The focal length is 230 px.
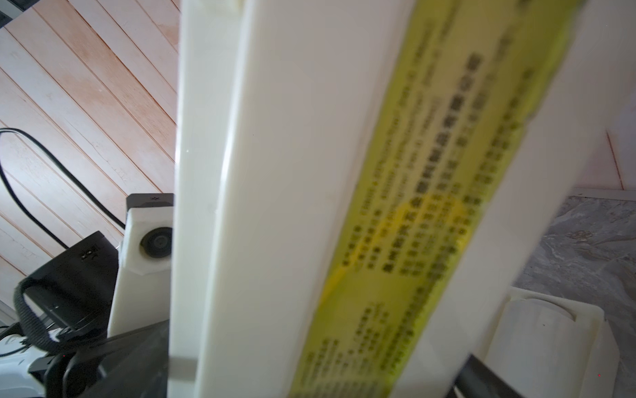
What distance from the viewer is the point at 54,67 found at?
1.627ft

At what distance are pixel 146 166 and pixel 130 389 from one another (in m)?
0.673

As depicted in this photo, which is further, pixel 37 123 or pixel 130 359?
pixel 37 123

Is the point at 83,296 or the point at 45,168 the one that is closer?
the point at 83,296

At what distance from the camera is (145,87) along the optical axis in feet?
1.816

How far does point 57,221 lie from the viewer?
1.748ft

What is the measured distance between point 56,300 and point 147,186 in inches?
20.64

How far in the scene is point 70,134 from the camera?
51.9 cm

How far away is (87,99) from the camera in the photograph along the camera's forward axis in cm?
52.1

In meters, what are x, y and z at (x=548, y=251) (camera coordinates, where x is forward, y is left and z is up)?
(0.370, -0.343, -0.072)

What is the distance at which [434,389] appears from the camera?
6.8 centimetres

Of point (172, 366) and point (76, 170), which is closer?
point (172, 366)

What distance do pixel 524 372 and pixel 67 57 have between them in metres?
1.007

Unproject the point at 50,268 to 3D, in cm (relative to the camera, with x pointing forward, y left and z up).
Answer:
(14.8, 18.9, -4.6)

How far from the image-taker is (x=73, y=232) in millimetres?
549

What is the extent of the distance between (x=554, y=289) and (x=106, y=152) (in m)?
0.910

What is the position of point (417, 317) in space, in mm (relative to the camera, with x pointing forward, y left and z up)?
(60, -25, -28)

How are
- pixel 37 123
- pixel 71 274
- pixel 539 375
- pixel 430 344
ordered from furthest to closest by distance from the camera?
1. pixel 37 123
2. pixel 539 375
3. pixel 71 274
4. pixel 430 344

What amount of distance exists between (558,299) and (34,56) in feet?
3.540

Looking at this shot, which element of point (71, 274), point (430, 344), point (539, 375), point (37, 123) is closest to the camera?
point (430, 344)

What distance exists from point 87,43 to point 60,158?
269 millimetres

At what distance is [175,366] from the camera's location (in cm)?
6.3

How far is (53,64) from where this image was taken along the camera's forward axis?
49.5 cm
